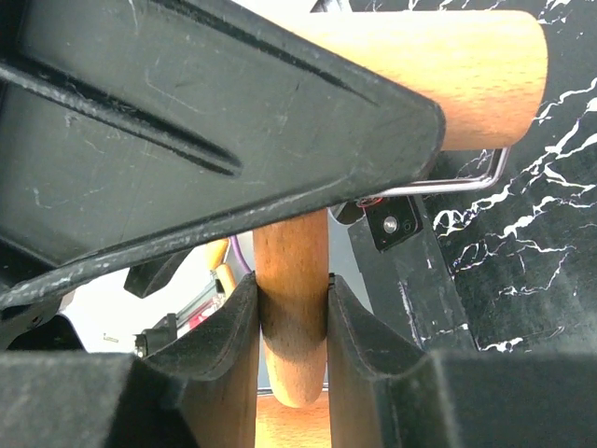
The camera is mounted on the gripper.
Operator: please estimate depth for the surface at (541, 177)
Report lengths in centimetres.
Robot: 35.3 centimeters from the camera.
Operator: As seen in the photo, which lies farther from the camera: the surface at (537, 131) or the surface at (437, 235)?
Robot: The surface at (437, 235) is the farther one.
Operator: Find the depth of the surface at (192, 175). Report lengths in centimetres.
Robot: 7.1 centimeters or so.
Operator: Distance of the surface at (532, 268) from the lens? Report lengths in centimetres.
Robot: 35.4 centimeters, roughly.
